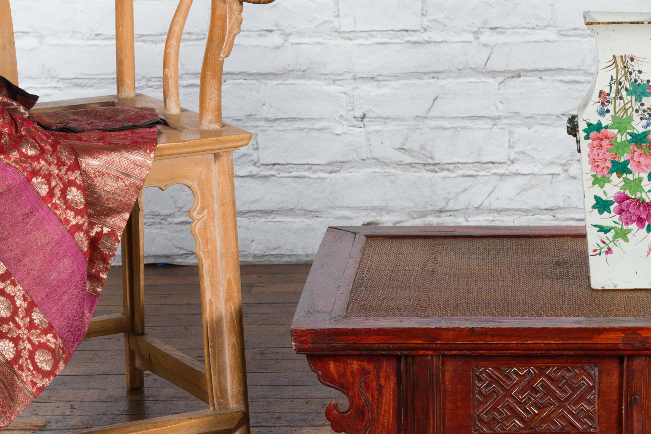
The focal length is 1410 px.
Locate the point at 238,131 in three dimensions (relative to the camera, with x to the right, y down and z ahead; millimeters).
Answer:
(-131, -129, 2133)

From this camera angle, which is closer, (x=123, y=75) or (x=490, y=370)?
(x=490, y=370)

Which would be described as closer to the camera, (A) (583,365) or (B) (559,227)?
(A) (583,365)

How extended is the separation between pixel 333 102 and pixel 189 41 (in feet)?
1.21

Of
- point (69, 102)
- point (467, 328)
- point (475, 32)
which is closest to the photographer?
point (467, 328)

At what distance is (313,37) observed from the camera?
3.28 m

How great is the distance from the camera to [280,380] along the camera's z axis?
2.52 m

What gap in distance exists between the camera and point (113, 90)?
328 centimetres

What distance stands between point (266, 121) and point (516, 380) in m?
1.55

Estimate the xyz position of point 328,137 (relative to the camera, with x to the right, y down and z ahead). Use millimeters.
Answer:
(8, -188, 3324)

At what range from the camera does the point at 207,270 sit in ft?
6.97

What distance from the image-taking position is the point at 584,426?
190 cm

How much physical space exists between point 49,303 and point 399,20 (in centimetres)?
154

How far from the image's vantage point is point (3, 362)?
1913 millimetres

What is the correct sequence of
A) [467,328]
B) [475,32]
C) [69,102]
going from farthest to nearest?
1. [475,32]
2. [69,102]
3. [467,328]

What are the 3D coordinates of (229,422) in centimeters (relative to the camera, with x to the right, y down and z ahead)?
(-15, 31, 216)

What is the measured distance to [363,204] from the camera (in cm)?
336

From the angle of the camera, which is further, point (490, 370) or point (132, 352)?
point (132, 352)

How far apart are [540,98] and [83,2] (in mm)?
1087

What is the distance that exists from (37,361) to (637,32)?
932mm

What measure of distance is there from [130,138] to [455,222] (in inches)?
58.1

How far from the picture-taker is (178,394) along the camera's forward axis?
2.47 metres

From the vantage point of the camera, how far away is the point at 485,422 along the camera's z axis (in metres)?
1.91
